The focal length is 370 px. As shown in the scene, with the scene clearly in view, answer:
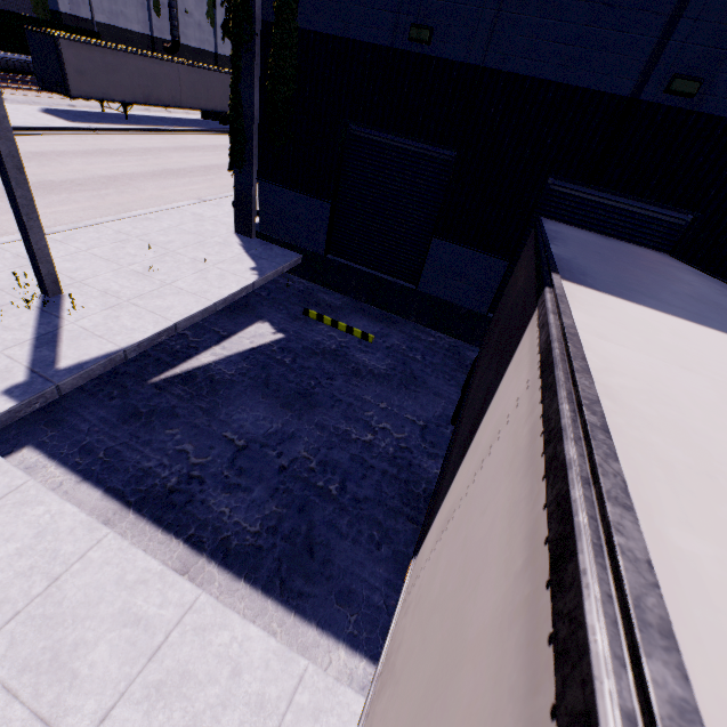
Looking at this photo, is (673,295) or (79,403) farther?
(79,403)

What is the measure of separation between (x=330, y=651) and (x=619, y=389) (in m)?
4.25

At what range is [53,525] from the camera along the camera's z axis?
3921 mm

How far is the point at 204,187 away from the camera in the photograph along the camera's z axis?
15963mm

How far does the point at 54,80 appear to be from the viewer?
67.4 feet

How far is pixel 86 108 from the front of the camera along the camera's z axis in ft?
79.0

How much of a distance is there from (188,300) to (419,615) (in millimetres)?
7691

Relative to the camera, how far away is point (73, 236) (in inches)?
366

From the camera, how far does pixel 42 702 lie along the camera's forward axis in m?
2.90

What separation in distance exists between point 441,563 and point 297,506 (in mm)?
3576

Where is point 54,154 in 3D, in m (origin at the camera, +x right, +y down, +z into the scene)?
(-13.10, -8.85, 15.49)

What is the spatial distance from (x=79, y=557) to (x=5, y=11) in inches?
1589

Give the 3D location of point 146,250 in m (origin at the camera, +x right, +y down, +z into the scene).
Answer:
(-5.62, -2.93, 9.48)

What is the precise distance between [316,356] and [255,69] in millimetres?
7343

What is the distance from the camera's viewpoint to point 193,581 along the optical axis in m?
4.21

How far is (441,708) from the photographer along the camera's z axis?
115cm

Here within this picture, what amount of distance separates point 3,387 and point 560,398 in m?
7.01

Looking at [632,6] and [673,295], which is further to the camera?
[632,6]

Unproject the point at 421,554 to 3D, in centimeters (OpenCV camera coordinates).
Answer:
(51, 167, 320)

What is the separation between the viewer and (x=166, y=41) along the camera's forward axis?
141 ft

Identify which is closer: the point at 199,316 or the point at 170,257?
the point at 199,316

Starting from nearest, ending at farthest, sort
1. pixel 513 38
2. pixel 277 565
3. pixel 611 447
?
pixel 611 447 < pixel 277 565 < pixel 513 38

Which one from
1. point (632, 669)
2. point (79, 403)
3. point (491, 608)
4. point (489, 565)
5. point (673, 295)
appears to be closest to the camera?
point (632, 669)
